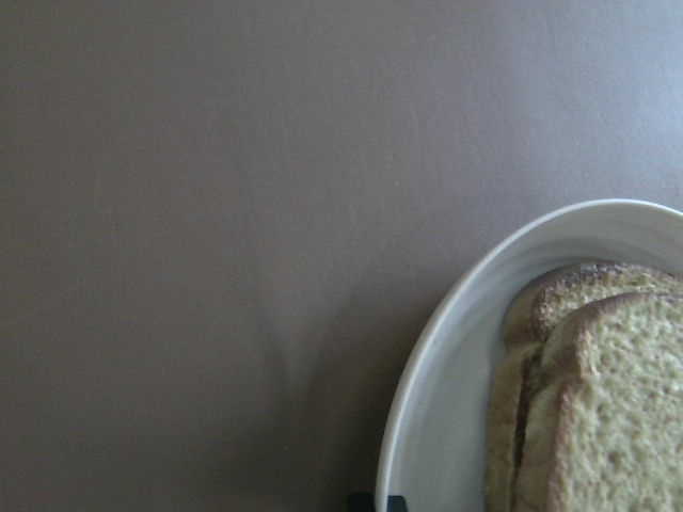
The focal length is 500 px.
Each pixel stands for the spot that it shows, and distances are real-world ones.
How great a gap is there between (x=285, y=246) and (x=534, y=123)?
0.400 feet

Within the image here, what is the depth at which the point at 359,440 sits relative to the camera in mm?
167

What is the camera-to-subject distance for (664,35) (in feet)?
0.81

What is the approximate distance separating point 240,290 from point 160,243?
29mm

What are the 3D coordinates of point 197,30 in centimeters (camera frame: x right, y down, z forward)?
(-4.9, -7.8, 16.9)

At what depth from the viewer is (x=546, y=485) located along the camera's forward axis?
0.465 feet

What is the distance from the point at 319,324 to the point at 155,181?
7.1 cm

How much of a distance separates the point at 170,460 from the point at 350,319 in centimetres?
7.1

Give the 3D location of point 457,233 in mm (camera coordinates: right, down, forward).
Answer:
(44, -10, 191)

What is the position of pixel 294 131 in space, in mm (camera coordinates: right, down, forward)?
(-17, -45, 175)

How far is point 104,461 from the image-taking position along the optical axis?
143mm

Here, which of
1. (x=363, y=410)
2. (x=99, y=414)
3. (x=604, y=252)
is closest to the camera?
(x=99, y=414)

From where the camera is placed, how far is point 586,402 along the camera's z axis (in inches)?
5.83

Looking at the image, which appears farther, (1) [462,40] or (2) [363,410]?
(1) [462,40]

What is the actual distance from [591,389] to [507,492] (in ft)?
0.14

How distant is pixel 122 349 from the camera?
14.8 cm

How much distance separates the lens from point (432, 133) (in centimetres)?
19.4

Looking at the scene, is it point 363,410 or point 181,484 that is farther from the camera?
point 363,410

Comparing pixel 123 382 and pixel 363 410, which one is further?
pixel 363 410

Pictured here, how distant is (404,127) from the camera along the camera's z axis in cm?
19.0

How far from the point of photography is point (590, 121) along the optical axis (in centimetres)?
22.2

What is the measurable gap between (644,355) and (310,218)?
118mm

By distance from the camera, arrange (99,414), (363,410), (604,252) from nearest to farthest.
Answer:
(99,414) → (363,410) → (604,252)
